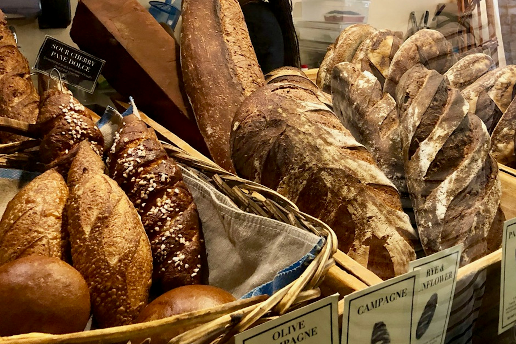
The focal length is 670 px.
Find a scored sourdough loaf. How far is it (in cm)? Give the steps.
Pixel: (322, 173)
Opposite edges: (248, 97), (408, 267)
Span in the image = √((408 − 248)² + (267 − 97)²) = 233 px
Real span ≈ 32.7 cm
Depth = focal length × real span ÷ span in the image = 670 × 32.7 ÷ 233 = 94.0 cm
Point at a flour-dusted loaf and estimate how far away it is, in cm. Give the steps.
Pixel: (448, 167)
Opposite edges: (418, 64), (474, 258)
Span in the image = √((474 − 418)² + (258 − 64)²) = 202 px
Real span ≈ 28.4 cm
Depth = focal length × real span ÷ span in the image = 670 × 28.4 ÷ 202 = 94.2 cm
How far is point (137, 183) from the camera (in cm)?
90.8
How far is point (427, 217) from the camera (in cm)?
89.1
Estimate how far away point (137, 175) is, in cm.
91.4
